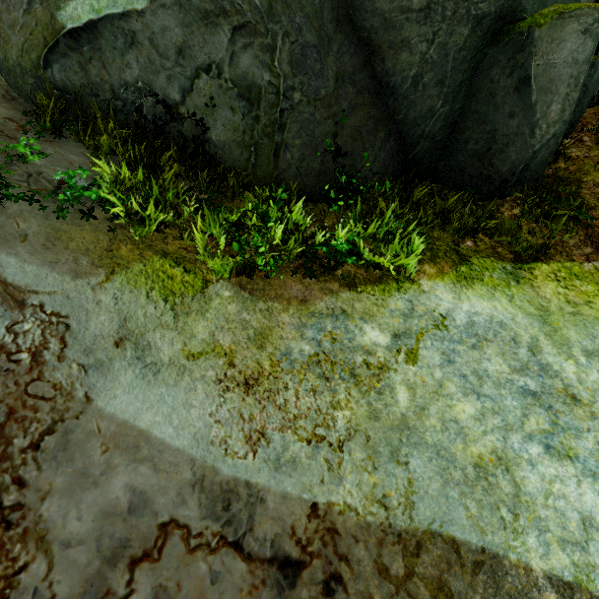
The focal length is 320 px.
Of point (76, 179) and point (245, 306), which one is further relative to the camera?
point (76, 179)

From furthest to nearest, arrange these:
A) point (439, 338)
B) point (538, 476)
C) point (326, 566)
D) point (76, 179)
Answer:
point (76, 179), point (439, 338), point (538, 476), point (326, 566)

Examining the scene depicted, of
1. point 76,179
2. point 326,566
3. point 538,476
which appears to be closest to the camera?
point 326,566

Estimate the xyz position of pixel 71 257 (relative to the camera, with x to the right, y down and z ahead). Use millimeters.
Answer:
(-2283, -419, 3181)

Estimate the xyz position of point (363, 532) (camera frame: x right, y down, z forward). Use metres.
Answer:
(0.48, 1.77, 2.39)

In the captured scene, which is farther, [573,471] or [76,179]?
[76,179]

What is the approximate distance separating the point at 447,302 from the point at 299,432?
2338mm

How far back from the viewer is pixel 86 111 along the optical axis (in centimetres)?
439

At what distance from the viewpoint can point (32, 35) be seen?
13.4 feet

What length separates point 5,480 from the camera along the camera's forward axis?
7.35ft

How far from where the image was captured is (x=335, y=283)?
3.76 m

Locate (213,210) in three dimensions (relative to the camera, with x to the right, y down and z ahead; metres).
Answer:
(-1.10, -1.14, 4.03)

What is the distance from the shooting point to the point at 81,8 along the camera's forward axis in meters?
3.90

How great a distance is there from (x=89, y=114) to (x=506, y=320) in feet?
20.2

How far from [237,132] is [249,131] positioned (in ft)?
0.59

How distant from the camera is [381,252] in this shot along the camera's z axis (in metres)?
4.20

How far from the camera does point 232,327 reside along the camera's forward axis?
126 inches

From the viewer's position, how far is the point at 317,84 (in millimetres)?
4342

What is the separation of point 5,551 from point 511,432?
13.0 feet

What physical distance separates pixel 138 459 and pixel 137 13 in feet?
16.4

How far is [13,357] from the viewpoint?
8.56 ft

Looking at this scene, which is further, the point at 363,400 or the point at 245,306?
the point at 245,306

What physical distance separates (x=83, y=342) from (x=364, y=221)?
350cm
